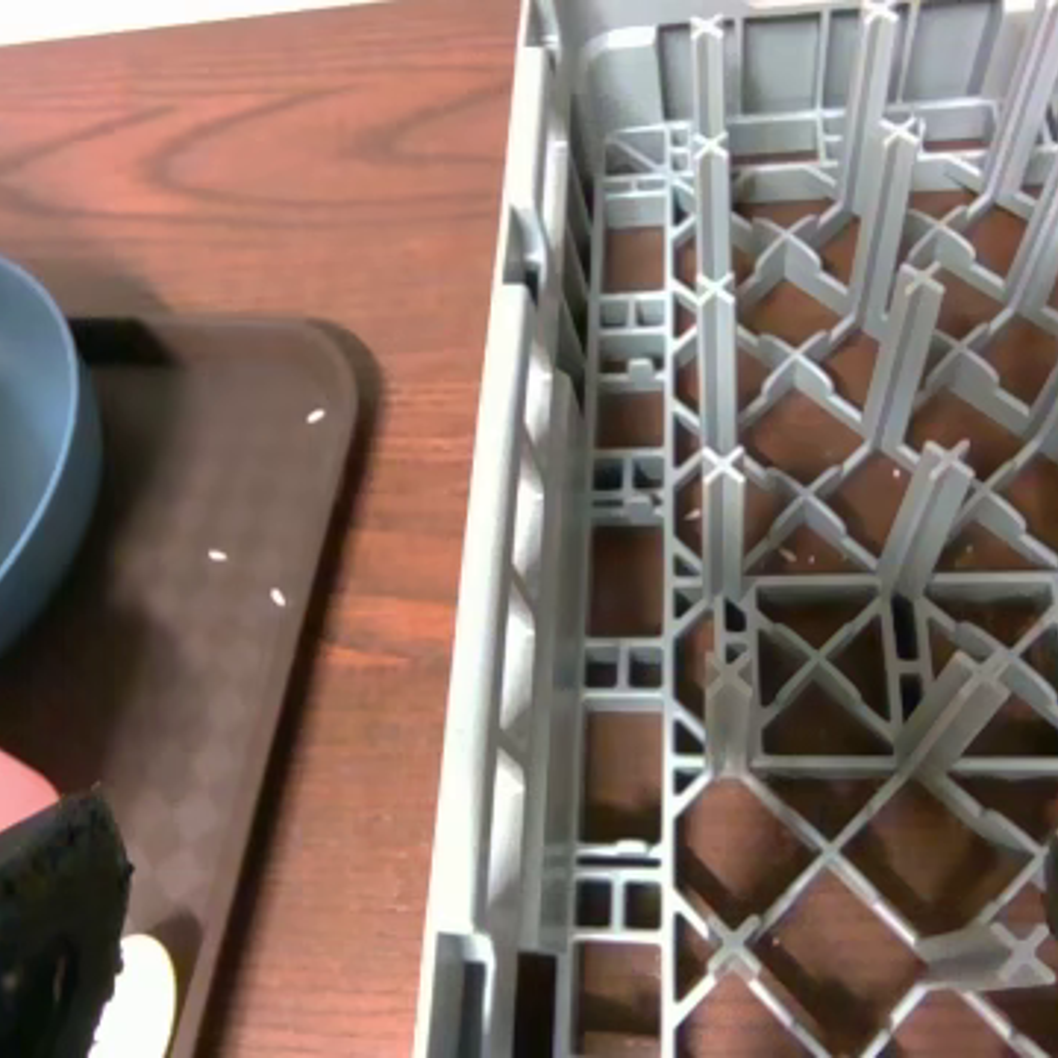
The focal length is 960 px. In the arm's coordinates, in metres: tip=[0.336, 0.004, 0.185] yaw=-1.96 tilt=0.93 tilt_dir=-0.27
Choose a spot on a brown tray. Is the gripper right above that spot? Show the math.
Brown tray: at (130, 700)
Going straight down, the gripper lands at: (681, 979)
Gap right in the picture ≈ -0.182 m
Gap up in the picture ≈ 0.085 m
Picture right, in the arm's axes = (cos(yaw), sin(yaw)) = (cos(-1.96), sin(-1.96)) = (-0.379, -0.925)
Picture up, in the arm's axes = (-sin(yaw), cos(yaw)) = (0.925, -0.379)
Move = gap right · picture right + gap up · picture up = -0.182 · (-0.379, -0.925) + 0.085 · (0.925, -0.379) = (0.148, 0.136) m
New position = tip + move = (0.336, 0.004) + (0.148, 0.136) = (0.484, 0.140) m
Length of the move = √(0.148² + 0.136²) = 0.201 m
Lined up (within 0.02 m)? 0.201 ≥ 0.02, so no
